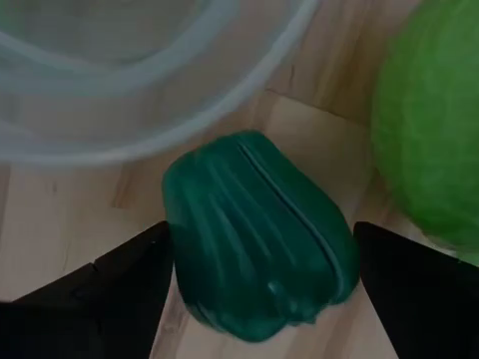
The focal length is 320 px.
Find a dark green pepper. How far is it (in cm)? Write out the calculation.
Position in the image: (266, 255)
Edge pixels: (220, 139), (288, 323)
Size in pixels = sqrt((288 - 220)**2 + (323 - 139)**2) = 196 px
Real size ~ 4.6 cm
Distance = focal length * real size / size in pixels = 320 * 4.6 / 196 = 7.5 cm
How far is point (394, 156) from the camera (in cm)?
7.2
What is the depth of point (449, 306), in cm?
6.5
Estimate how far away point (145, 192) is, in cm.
10.3
